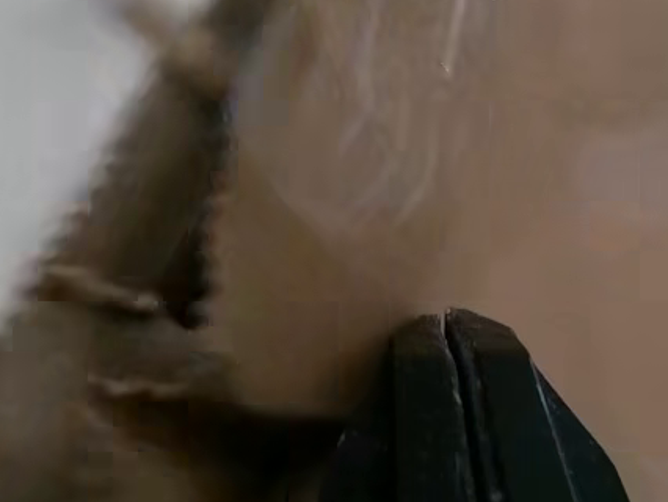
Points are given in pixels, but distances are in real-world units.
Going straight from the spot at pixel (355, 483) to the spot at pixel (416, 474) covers 0.7 cm.
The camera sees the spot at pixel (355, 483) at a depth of 6.3 cm.
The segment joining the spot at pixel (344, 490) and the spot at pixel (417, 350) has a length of 2.0 cm.
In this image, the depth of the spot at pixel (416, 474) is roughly 6.0 cm.
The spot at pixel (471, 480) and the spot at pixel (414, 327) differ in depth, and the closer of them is the spot at pixel (471, 480).
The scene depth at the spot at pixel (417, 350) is 7.5 cm.
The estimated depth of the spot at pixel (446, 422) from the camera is 6.5 cm.
